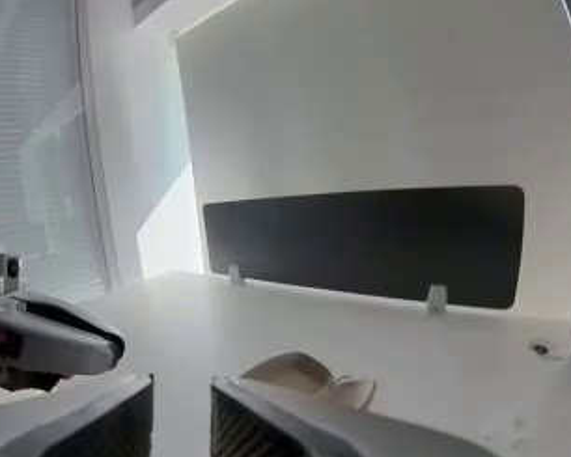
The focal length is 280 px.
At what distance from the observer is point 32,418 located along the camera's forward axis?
0.05 metres

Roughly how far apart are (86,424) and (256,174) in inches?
35.97

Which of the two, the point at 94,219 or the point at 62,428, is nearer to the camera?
the point at 62,428

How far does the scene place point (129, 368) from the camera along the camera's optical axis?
41.2 cm

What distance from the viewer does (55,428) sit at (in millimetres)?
48

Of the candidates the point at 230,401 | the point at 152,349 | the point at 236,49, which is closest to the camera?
the point at 230,401

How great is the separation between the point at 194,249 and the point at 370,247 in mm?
729

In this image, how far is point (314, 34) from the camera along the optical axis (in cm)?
76.9

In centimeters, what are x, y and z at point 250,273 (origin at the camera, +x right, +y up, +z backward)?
(-9.5, -12.9, -81.0)

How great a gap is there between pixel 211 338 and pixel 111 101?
2.704 ft

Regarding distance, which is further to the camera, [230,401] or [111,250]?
[111,250]

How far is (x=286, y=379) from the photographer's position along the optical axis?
1.289 feet

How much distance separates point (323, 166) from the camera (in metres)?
0.84

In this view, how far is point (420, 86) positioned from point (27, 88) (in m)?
1.08

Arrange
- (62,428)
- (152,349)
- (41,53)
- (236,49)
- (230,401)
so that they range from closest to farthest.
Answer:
(62,428)
(230,401)
(152,349)
(41,53)
(236,49)

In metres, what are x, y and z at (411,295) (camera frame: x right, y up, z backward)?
(0.276, -0.140, -0.622)

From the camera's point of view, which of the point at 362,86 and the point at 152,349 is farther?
the point at 362,86

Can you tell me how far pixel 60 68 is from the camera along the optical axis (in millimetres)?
620

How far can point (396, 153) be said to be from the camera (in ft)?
2.46

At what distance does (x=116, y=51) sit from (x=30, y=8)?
334 millimetres

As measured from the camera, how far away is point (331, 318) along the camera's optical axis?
2.007ft

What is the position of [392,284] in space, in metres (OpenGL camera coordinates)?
(0.238, -0.119, -0.636)

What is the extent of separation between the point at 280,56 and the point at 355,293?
2.336 ft
